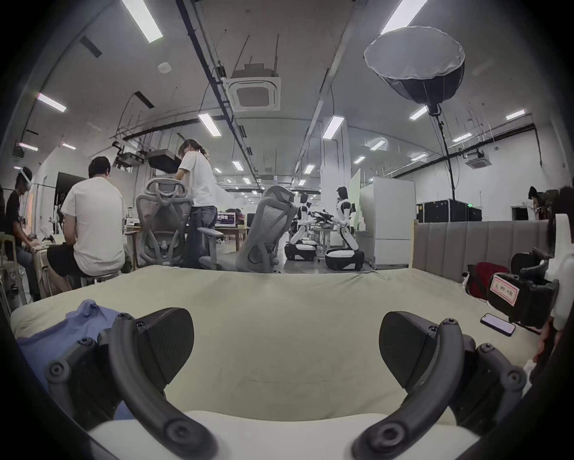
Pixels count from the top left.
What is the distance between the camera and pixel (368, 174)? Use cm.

680.1 cm.

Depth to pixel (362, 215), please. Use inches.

141.8 in.

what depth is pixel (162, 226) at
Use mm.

1191 mm.

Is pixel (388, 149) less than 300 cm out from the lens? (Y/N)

N.

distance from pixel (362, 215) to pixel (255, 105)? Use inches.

129.5 in.

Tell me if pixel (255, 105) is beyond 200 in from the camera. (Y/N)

N.

